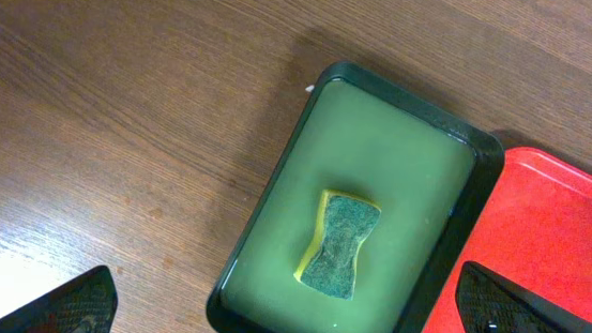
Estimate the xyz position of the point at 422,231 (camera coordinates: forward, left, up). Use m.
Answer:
(0.355, -0.127, -0.066)

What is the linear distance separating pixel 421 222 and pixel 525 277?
0.407ft

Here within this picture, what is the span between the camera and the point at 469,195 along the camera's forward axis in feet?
1.132

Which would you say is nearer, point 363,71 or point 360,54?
point 363,71

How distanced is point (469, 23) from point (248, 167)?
0.275 metres

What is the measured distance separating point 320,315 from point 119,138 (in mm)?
269

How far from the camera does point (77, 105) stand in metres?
0.343

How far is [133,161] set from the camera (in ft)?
1.134

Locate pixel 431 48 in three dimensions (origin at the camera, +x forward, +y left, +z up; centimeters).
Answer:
(36.1, -14.1, 12.2)

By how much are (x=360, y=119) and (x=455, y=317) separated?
0.223 metres

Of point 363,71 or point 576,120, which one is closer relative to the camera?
point 363,71

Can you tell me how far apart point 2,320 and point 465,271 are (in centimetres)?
10.5

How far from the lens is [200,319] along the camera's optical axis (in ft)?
1.144

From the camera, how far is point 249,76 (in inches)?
13.85

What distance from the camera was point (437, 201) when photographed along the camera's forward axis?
0.355 m

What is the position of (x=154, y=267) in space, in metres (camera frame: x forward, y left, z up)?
(0.347, 0.142, -0.101)

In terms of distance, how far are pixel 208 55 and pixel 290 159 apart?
135 millimetres

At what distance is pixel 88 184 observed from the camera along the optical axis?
34.3 centimetres

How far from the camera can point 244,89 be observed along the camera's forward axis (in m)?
0.352

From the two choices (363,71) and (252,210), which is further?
(252,210)

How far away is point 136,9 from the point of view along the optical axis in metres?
0.347
